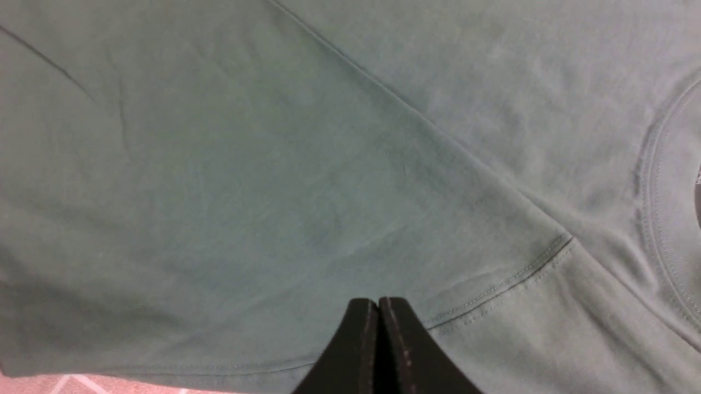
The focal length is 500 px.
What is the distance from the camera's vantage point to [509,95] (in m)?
0.262

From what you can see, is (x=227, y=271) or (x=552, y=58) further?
(x=552, y=58)

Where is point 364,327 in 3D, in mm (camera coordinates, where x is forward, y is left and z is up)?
(98, -1, -24)

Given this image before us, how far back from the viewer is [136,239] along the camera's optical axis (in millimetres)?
233

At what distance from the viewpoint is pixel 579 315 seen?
23.2cm

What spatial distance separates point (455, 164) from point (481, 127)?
25 millimetres

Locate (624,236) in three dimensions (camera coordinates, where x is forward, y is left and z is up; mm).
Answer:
(243, -128, -15)

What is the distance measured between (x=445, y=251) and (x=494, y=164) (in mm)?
52

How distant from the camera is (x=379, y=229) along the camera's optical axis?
0.241m

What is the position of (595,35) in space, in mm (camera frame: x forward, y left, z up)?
(272, -127, 93)

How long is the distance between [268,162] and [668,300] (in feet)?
0.665

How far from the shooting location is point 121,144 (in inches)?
10.06

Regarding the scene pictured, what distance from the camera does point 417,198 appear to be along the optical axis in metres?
0.246

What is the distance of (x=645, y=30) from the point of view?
0.896ft

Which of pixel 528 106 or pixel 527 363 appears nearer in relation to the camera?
pixel 527 363

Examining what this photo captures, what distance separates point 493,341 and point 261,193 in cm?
12.9

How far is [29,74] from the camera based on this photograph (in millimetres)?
272

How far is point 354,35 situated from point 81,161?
15.6 centimetres

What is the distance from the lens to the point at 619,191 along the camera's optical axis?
0.249 m

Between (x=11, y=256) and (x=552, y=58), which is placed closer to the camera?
(x=11, y=256)

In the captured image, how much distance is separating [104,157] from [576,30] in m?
0.258
